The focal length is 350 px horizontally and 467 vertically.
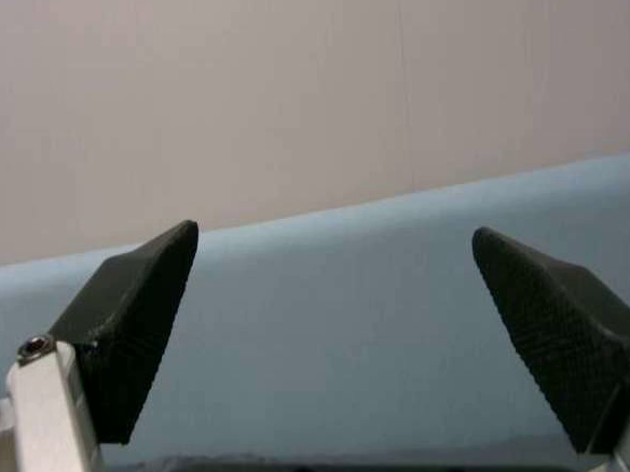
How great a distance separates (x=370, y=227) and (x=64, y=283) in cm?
66.9

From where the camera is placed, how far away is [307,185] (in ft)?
2.644

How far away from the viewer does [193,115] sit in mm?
794

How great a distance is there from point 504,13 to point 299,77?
1.408 feet

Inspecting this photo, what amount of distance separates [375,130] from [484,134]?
0.233 m

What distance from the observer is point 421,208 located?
26.78 inches

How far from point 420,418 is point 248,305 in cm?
39.2

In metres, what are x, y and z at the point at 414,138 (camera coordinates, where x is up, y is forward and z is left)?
(0.161, 0.775, -0.219)

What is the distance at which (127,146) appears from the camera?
2.664ft

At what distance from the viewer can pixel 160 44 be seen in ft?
2.533

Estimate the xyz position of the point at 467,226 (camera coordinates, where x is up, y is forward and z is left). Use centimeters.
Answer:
(1.3, 66.9, -28.9)

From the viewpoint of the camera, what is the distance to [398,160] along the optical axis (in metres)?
0.784

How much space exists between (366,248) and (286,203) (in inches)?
8.86

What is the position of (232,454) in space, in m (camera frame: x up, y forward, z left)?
(-0.358, 0.756, 0.181)

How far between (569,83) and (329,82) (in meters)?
0.494

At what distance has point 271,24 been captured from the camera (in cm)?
75.3

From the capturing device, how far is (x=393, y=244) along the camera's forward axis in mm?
680

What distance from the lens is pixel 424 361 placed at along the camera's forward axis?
2.310 feet
